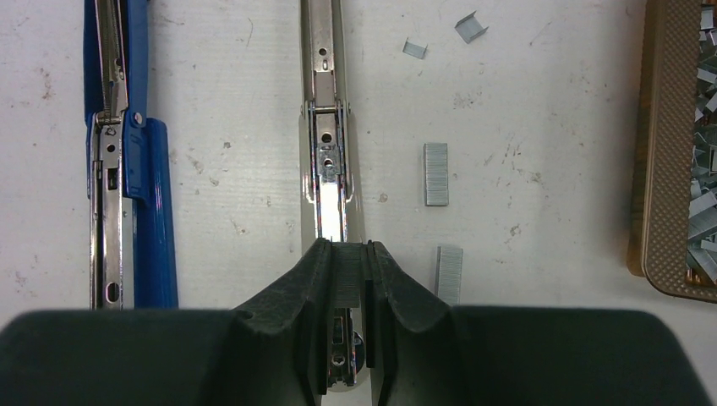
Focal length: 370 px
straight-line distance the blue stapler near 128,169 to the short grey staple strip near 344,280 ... 0.126 meters
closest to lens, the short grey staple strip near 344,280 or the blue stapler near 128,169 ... The short grey staple strip
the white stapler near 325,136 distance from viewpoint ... 0.187 meters
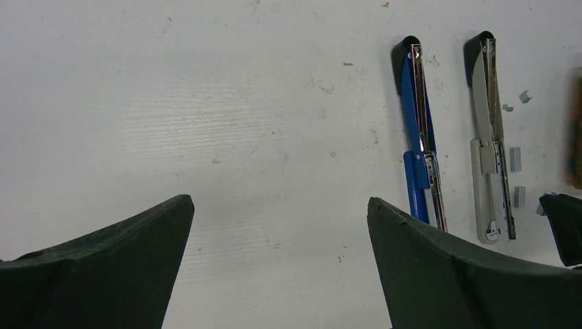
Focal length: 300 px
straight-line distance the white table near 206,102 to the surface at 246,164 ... 0.080 meters
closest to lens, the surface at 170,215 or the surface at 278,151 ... The surface at 170,215
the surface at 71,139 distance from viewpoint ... 0.288 meters
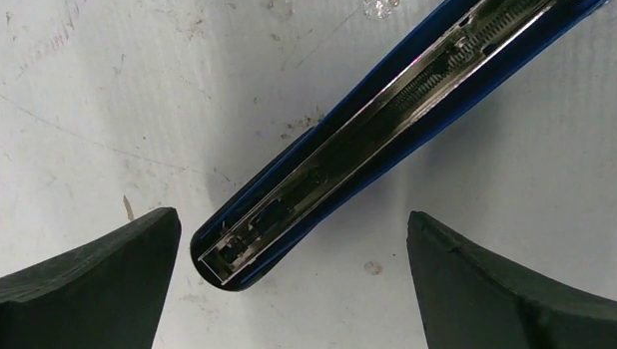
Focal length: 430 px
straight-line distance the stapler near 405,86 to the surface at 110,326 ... 0.093 meters
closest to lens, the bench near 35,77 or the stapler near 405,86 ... The stapler
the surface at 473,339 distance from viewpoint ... 0.091 meters
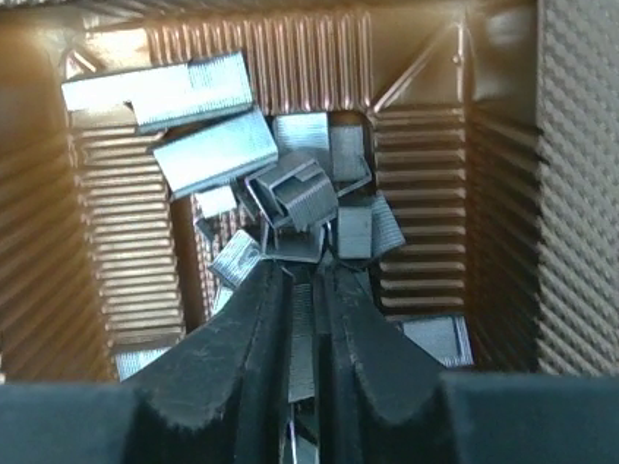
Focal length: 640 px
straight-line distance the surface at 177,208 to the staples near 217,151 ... 0.018 meters
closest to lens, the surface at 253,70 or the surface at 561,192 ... The surface at 561,192
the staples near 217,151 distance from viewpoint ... 0.145 meters
